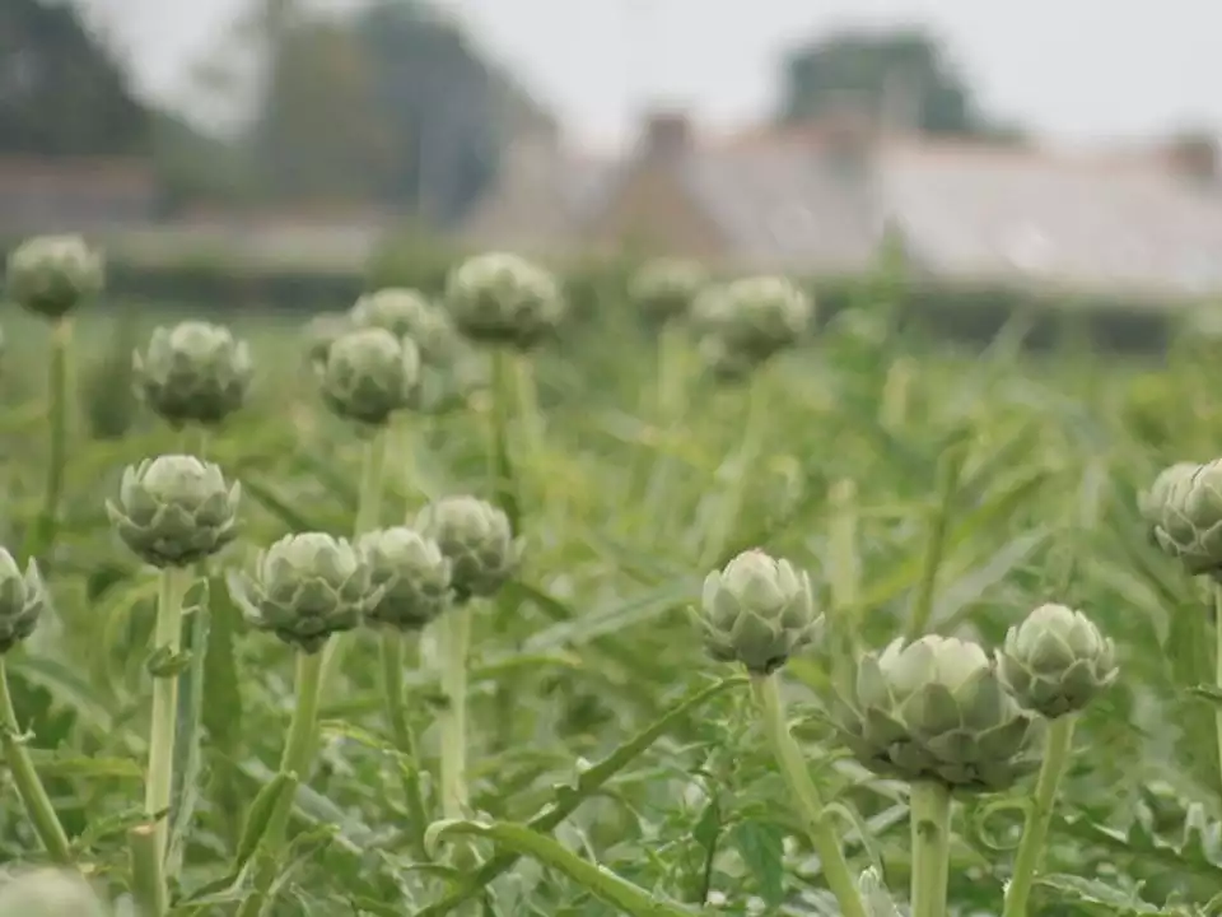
**Question:** width check, the artichoke located at (936, 717) vs 0.057 m: is it wider
a: Yes b: No
**Answer:** a: Yes

